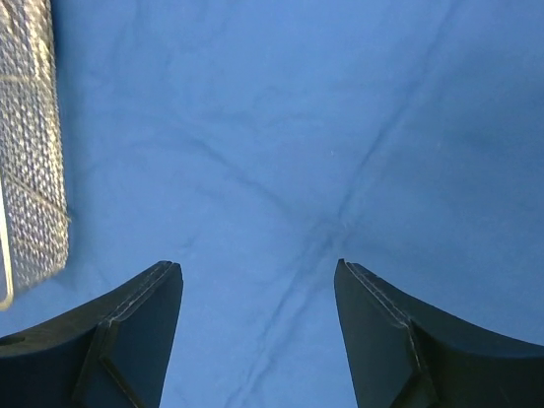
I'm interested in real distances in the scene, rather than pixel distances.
the spot at pixel <262, 66>–the spot at pixel <240, 323> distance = 190 millimetres
depth of the spot at pixel <262, 66> = 242 millimetres
3D distance between the spot at pixel <63, 249> and the spot at pixel <353, 277> = 305 millimetres
camera-to-spot at pixel <129, 68> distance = 275 millimetres
distance camera to the spot at pixel <353, 277> = 123 millimetres
which farther the spot at pixel <288, 167> vs the spot at pixel <442, 85> = the spot at pixel <288, 167>
the spot at pixel <63, 249> depth (from camera) = 340 millimetres
the spot at pixel <240, 323> camera range = 302 millimetres
